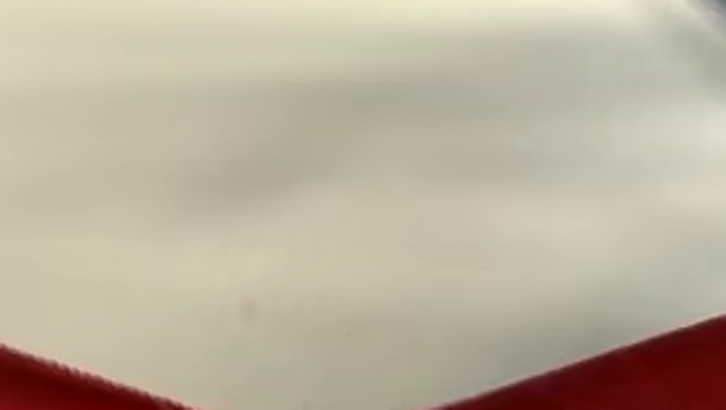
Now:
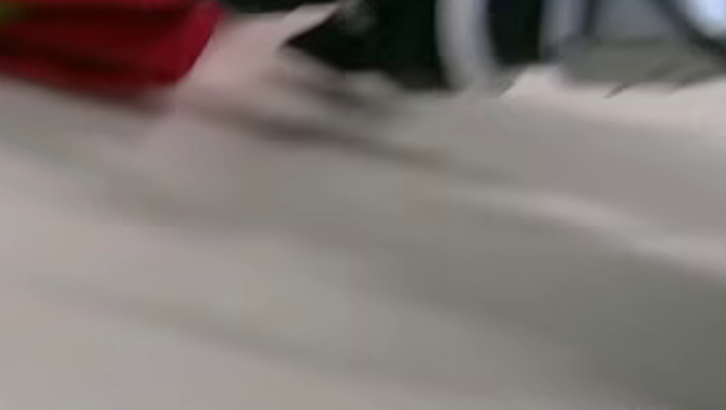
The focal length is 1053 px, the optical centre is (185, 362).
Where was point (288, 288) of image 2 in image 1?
out of view
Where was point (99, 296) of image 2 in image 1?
out of view
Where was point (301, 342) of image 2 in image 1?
out of view
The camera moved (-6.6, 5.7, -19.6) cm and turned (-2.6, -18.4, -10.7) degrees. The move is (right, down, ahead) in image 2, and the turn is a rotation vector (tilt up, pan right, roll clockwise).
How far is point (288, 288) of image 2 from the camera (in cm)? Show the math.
Match in image 1: out of view, so can't triangulate
Depth by eye ≈ 35.1 cm
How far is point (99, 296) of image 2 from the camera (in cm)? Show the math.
Match in image 1: out of view, so can't triangulate
Depth by eye ≈ 34.9 cm
